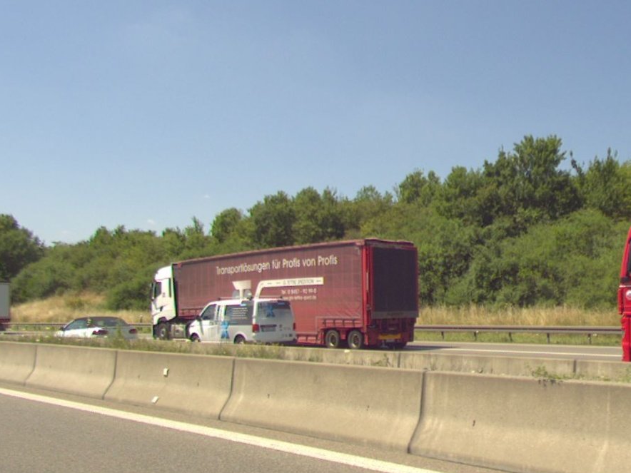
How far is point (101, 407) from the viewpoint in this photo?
12.0m

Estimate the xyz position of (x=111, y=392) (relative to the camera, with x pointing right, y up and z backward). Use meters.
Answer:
(-3.26, -2.49, -12.22)

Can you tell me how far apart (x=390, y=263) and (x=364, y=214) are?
42.8 m

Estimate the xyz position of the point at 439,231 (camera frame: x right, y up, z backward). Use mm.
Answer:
(8525, 392, -48653)

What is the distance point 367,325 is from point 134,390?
48.8 feet

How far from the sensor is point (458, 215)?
170ft

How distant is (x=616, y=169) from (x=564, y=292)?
1482cm

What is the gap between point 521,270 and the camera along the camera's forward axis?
129 feet

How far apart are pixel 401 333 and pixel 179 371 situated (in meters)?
16.0

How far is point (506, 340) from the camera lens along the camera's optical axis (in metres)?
32.8

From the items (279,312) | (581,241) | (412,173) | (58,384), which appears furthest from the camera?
(412,173)

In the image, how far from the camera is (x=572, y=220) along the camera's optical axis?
41.8 metres

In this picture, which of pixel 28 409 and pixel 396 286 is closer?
pixel 28 409

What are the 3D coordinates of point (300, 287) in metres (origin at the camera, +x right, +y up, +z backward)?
(-0.54, -1.98, -29.12)

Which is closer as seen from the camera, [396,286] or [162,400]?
[162,400]

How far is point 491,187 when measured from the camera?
49881 millimetres

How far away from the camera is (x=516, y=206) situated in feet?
159

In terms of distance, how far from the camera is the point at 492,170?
51.3 m

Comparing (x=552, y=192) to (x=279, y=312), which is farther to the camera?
(x=552, y=192)

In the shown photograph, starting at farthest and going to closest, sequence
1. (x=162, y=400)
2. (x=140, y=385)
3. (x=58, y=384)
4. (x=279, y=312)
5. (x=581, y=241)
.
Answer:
(x=581, y=241), (x=279, y=312), (x=58, y=384), (x=140, y=385), (x=162, y=400)

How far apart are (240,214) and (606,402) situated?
3068 inches

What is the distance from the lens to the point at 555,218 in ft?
152

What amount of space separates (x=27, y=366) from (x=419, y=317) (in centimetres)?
1465
